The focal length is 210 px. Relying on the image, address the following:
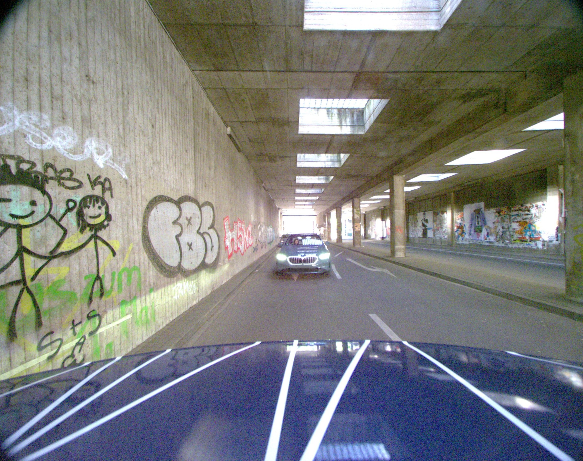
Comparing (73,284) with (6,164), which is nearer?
(6,164)

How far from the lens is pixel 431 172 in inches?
466

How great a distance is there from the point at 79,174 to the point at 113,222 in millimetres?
603

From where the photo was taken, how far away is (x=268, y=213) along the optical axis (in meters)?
17.5

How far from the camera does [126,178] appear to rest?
9.20 feet

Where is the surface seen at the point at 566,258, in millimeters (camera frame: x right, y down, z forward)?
(5002, 508, 3712)

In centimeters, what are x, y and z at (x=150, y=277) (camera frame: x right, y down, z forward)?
(-207, 70, 315)

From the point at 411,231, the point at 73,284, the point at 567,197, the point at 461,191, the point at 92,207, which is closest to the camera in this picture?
the point at 73,284

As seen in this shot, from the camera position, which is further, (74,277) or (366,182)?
(366,182)

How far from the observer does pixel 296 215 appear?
45.4 m

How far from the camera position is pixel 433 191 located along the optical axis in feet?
62.0

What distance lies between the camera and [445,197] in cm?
1838

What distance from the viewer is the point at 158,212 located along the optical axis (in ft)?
11.2

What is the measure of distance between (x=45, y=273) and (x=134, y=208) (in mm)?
1240

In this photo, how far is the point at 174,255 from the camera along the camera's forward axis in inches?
149

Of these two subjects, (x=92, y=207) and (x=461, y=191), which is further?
(x=461, y=191)

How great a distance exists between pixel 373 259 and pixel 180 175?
10369 millimetres

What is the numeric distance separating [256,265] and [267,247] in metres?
5.71

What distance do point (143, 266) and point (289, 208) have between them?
27.7 meters

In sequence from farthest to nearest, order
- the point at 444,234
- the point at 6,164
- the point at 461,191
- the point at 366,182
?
the point at 444,234
the point at 461,191
the point at 366,182
the point at 6,164

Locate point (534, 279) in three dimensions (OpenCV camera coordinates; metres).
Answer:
(7.46, 1.50, 6.27)

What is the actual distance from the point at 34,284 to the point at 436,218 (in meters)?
23.9

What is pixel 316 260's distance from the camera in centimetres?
692
